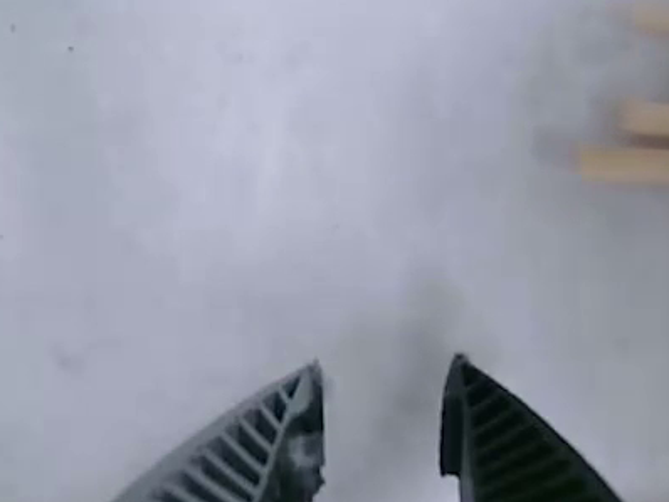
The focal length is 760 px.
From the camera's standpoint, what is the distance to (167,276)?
165 millimetres

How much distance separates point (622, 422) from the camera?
141 millimetres

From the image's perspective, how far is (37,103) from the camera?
6.77 inches

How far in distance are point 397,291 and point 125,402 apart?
0.065 m

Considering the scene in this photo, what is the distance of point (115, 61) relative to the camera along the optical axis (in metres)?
0.167

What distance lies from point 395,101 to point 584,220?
0.143 ft

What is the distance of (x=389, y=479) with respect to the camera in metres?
0.152

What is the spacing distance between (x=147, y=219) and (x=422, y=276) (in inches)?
2.41

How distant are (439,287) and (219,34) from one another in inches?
2.77

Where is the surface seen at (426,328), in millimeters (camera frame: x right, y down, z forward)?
(18, 15, 150)

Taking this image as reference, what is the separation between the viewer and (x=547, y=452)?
0.102 m

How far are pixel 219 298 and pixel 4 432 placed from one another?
6.1 cm

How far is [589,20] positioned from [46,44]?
0.377 feet

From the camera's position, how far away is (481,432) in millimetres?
111

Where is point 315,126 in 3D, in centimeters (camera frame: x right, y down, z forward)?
(-0.4, -2.6, 15.6)

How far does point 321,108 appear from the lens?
15.6 centimetres

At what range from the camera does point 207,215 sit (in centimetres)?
16.2

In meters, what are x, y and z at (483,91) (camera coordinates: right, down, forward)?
(0.029, -0.031, 0.148)
